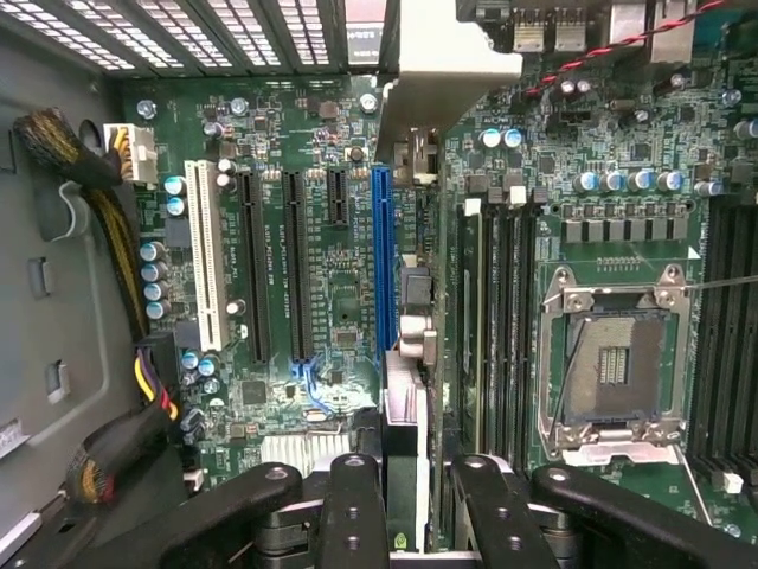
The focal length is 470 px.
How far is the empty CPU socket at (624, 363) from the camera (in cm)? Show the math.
True size ≈ 7.8 cm
Edge pixels: (540, 363), (687, 363)
Size in the image = 687 - 540 = 147 px
Depth = focal length * true size / size in the image = 470 * 7.8 / 147 = 24.9 cm
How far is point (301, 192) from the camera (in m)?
0.21
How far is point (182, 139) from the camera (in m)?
0.21
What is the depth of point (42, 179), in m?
0.17
